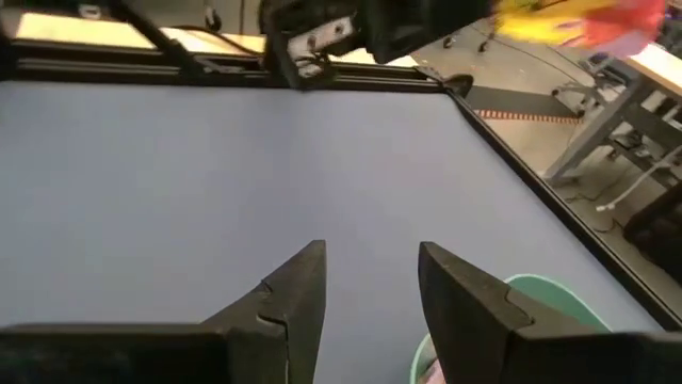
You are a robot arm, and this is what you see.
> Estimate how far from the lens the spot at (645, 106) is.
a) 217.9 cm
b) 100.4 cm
a) 217.9 cm
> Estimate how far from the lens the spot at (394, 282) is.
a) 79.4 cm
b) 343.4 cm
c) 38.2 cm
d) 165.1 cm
c) 38.2 cm
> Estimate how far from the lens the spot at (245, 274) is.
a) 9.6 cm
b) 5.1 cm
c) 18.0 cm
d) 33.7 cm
d) 33.7 cm
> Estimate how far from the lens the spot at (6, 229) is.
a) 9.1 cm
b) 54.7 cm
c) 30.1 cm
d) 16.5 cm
c) 30.1 cm
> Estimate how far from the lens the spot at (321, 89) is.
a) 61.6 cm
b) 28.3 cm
a) 61.6 cm
